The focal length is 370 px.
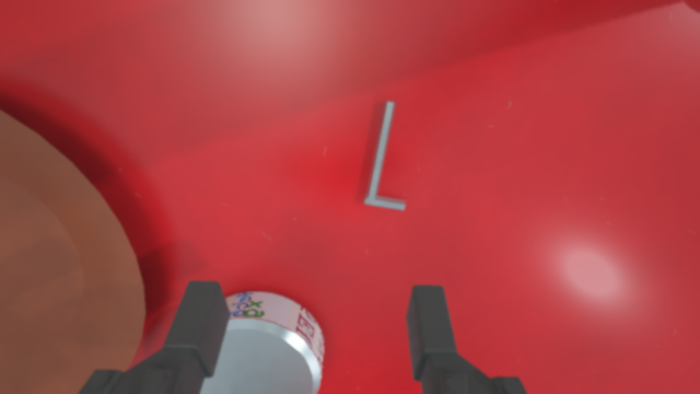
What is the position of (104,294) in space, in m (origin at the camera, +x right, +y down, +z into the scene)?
(-0.156, 0.062, 0.235)

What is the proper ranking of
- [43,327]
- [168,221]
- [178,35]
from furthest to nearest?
[43,327] > [168,221] > [178,35]

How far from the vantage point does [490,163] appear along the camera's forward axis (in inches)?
8.37

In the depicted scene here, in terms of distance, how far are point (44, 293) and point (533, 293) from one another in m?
0.320

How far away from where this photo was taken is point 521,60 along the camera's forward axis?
7.62 inches

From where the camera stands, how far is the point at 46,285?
24.0 cm

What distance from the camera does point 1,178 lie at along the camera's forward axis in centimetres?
21.5

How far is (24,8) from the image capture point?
7.40 inches

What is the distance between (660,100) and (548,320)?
0.485ft

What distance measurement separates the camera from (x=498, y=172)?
8.44 inches

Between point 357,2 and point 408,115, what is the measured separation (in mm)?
62

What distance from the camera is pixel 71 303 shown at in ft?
0.803

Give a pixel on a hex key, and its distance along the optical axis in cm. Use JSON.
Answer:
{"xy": [380, 162], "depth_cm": 20.7}

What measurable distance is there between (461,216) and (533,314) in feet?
0.296

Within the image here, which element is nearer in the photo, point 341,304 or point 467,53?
point 467,53

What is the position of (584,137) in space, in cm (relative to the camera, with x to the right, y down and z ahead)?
(13.1, -3.3, 20.7)

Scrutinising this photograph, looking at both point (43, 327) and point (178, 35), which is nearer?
point (178, 35)

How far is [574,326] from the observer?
9.88 inches

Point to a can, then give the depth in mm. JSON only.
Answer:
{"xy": [268, 348], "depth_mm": 217}
